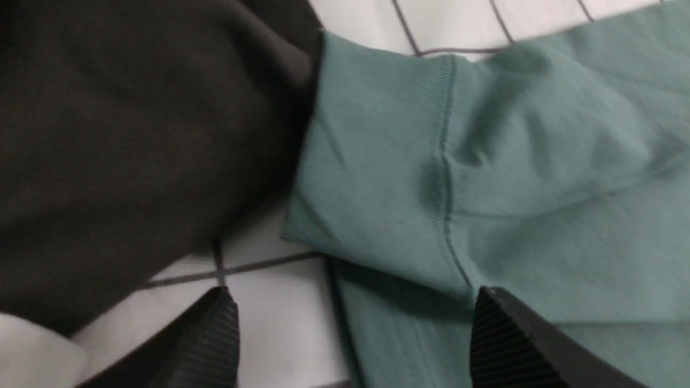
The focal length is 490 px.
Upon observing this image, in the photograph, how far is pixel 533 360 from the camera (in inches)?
3.39

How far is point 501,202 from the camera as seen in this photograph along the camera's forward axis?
18.1cm

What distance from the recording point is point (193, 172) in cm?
15.1

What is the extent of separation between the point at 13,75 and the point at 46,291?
57mm

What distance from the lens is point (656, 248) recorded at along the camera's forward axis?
185mm

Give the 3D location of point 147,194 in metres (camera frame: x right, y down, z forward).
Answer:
(-0.059, -0.002, 0.144)

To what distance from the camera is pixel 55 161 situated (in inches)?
5.17

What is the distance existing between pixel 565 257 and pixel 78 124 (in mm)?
165

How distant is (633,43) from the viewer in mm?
236

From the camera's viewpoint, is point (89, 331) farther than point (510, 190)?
No

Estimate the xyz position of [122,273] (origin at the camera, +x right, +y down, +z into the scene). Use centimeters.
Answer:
(-6.5, 2.1, 14.1)

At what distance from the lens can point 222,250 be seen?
16.1 centimetres

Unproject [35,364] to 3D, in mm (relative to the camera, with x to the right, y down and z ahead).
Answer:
(-75, 39, 117)

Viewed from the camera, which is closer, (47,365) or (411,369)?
(47,365)

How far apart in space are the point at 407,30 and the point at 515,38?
0.167 ft

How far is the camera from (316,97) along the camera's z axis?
0.545ft

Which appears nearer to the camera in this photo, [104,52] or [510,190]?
[104,52]

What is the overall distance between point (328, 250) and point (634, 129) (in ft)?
0.483

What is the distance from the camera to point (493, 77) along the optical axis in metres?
0.212

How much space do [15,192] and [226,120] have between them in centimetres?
5.9

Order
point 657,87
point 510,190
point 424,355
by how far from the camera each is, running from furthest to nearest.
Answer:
point 657,87 > point 510,190 > point 424,355

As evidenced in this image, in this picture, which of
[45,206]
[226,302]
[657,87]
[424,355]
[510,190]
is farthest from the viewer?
[657,87]

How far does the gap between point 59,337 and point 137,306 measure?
2.8 centimetres
